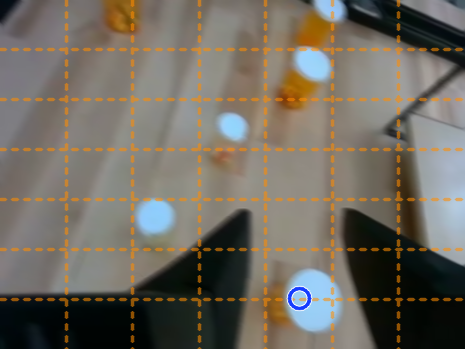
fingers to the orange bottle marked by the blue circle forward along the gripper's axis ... 9.2 centimetres.
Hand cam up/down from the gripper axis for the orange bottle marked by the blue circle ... Down.
